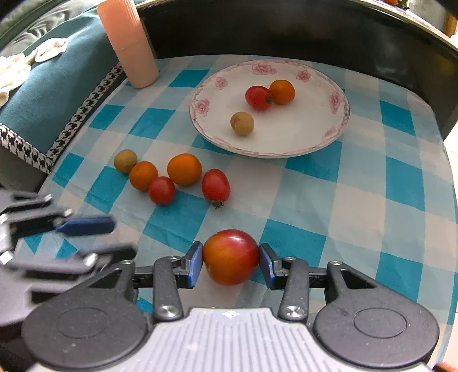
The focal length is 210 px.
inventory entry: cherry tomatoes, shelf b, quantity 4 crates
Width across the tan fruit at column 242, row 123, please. 1.0 inches
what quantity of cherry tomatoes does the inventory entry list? it lists 4 crates.
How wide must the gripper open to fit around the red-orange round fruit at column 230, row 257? 1.4 inches
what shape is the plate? it's round.
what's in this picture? a gripper is at a large red tomato on a checkered cloth, with smaller tomatoes lying nearby and on a plate.
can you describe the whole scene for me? a black gripper reaches over a blue and white checkered cloth with a big red tomato between its fingers. several small tomatoes in red, orange and olive tones lie on the cloth, and a few more sit on a white plate with a pink flowery rim. a peach-colored cylinder stands near the back, next to a teal fabric item with a patterned trim.
